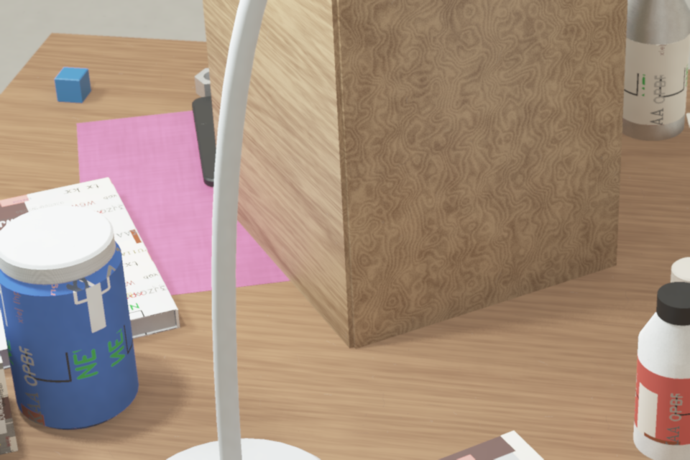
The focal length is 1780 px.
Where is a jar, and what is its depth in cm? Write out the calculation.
Position in the image: (67, 318)
Endpoints: (51, 207), (80, 428)
Span in the image = √((80 − 51)² + (428 − 207)²) = 223 px
Physical span ≈ 14.9 cm
Depth = focal length × physical span ÷ span in the image = 1780 × 14.9 ÷ 223 = 118.9 cm
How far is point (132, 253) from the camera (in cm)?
135.3
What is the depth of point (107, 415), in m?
1.193
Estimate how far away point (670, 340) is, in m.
1.099
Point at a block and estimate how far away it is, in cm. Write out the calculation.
Position in the image: (72, 85)
Endpoints: (54, 84), (90, 86)
Span in the image = √((90 − 54)² + (86 − 84)²) = 36 px
Physical span ≈ 3.3 cm
Depth = focal length × physical span ÷ span in the image = 1780 × 3.3 ÷ 36 = 163.2 cm
